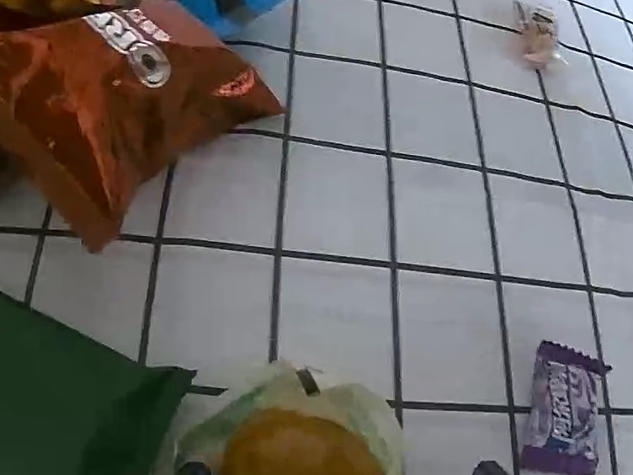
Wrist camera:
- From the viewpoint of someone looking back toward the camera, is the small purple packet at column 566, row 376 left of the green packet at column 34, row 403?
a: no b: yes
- b
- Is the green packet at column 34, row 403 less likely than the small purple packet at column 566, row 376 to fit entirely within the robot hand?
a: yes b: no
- a
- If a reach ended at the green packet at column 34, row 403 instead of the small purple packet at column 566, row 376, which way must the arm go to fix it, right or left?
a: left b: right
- b
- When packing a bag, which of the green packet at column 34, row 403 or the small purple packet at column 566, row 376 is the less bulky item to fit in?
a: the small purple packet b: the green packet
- a
